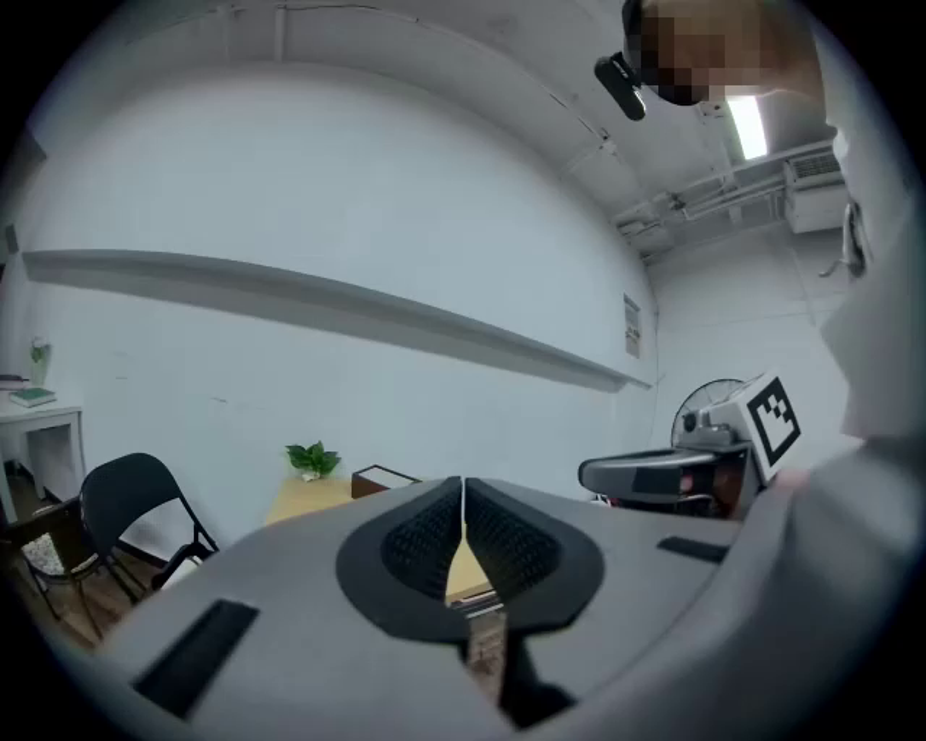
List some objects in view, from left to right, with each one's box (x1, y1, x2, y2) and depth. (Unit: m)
- green potted plant: [286, 441, 340, 482]; 0.705 m
- brown wooden box: [350, 465, 421, 499]; 0.670 m

